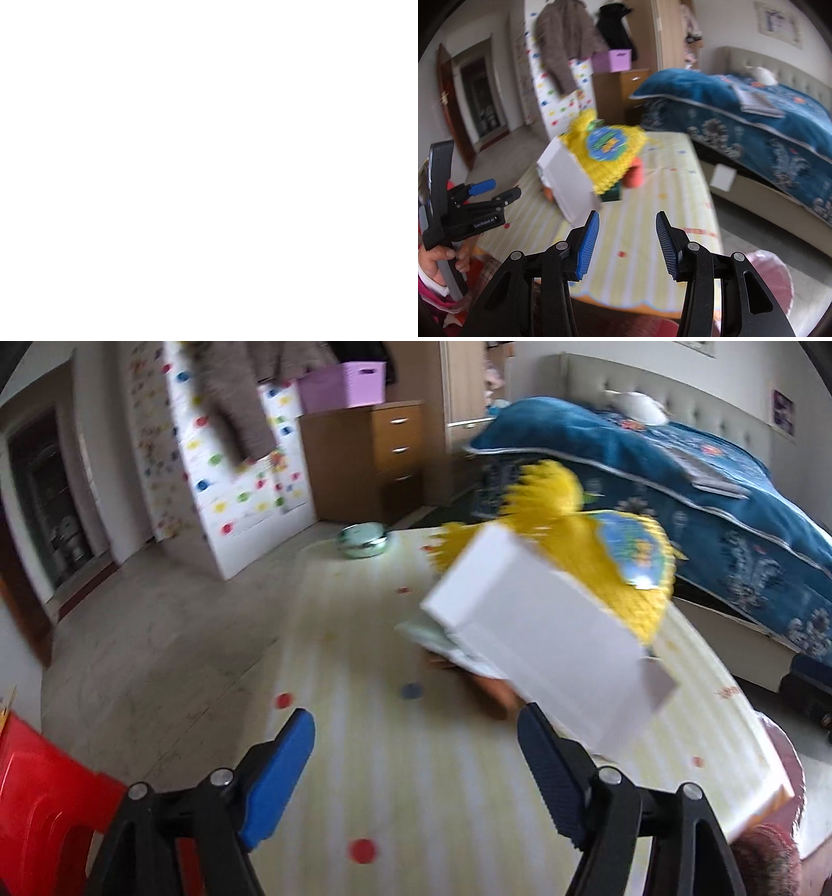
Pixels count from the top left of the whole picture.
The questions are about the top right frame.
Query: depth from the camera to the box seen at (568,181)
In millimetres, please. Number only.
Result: 252
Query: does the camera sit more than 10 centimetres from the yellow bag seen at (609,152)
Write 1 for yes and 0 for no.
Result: 1
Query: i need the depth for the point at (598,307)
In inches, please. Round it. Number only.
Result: 6
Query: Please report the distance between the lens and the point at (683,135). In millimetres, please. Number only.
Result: 500
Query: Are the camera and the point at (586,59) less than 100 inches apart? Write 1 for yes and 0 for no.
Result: 1
